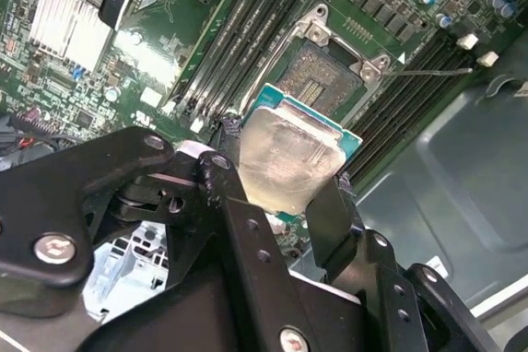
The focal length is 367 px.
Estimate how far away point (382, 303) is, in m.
0.086
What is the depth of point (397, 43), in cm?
24.6
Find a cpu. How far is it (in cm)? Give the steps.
Pixel: (287, 153)
Endpoints: (240, 129), (325, 182)
Apparent size = √((325 - 240)² + (182 - 129)²) = 100 px
Physical size ≈ 4.1 cm
Distance from the camera = focal length × physical size / apparent size = 367 × 4.1 / 100 = 15.0 cm
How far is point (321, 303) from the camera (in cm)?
8.5
